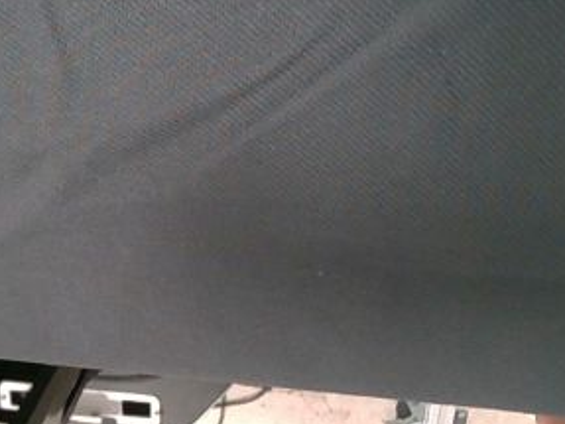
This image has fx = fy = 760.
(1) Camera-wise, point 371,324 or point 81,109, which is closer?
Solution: I'd say point 81,109.
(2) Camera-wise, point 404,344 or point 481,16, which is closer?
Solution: I'd say point 481,16.
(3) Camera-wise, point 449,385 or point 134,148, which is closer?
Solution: I'd say point 134,148.
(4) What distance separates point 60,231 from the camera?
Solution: The camera is 17.3 cm from point 60,231.
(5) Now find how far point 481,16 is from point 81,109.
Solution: About 8.0 cm.
